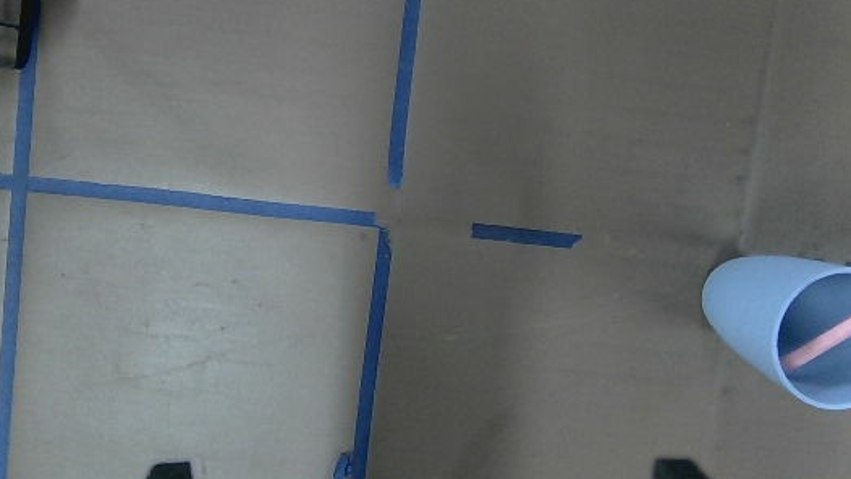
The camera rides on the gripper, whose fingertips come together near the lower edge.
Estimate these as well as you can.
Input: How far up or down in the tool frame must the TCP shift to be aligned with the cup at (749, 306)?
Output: down 3.4 cm
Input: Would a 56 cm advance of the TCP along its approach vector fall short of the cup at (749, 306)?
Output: no
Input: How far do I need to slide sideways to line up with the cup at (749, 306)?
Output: right 20.9 cm
